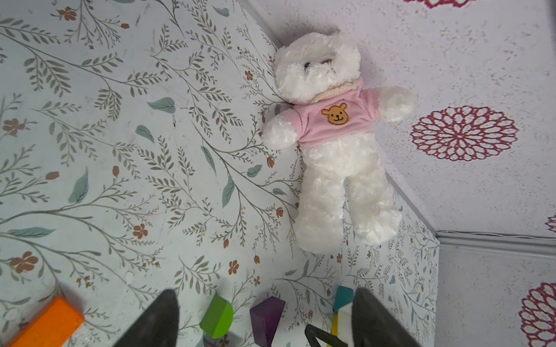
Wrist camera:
Q: More than 700 mm between the camera and the spot at pixel (x=485, y=101)?
A: No.
Q: Estimate depth: the spot at pixel (x=552, y=307).
A: 686 mm.
Q: distance from camera to the spot at pixel (x=419, y=7)?
A: 351 mm.
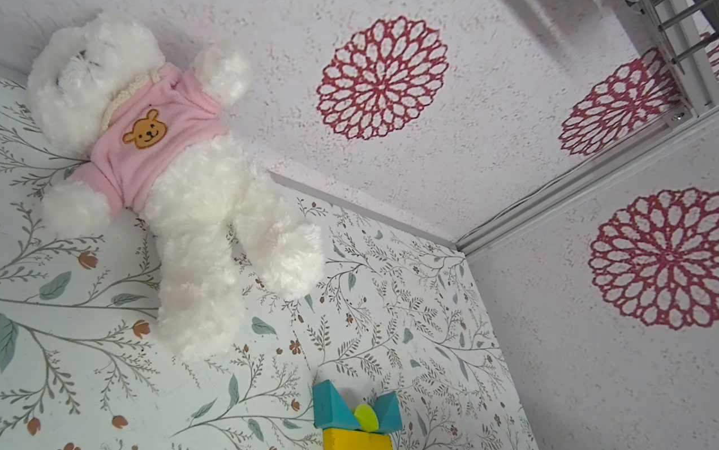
Q: More than 300 mm between the camera and the spot at pixel (x=478, y=142)?
A: Yes.
Q: Estimate depth: the spot at pixel (x=477, y=300).
A: 758 mm.
Q: distance from camera to the spot at pixel (x=207, y=179)?
A: 329 mm.
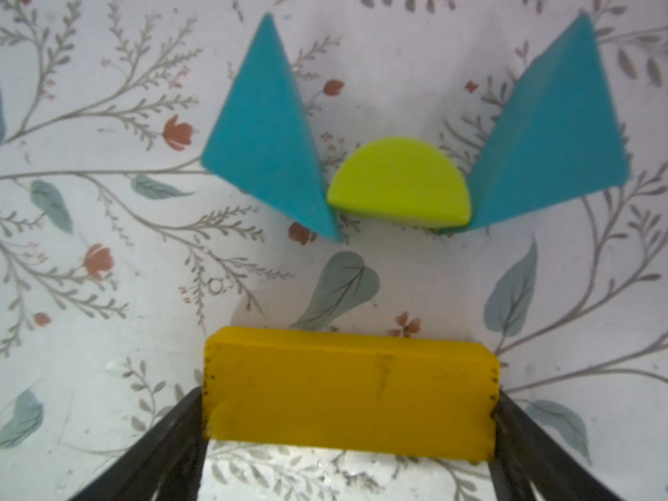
Q: More than 50 mm between the camera and the spot at pixel (x=201, y=134)?
A: Yes.
Q: Estimate depth: the spot at pixel (x=84, y=344).
A: 110 mm.
Q: distance from camera to the spot at pixel (x=162, y=289)?
A: 107 mm.
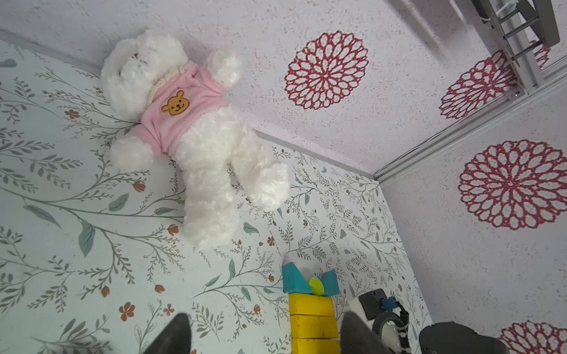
Q: More than 140 mm between the camera and the spot at pixel (x=204, y=174)?
A: Yes.
Q: Estimate depth: the spot at pixel (x=17, y=77).
A: 293 mm.
Q: distance from camera to the spot at pixel (x=254, y=213)?
A: 422 mm.
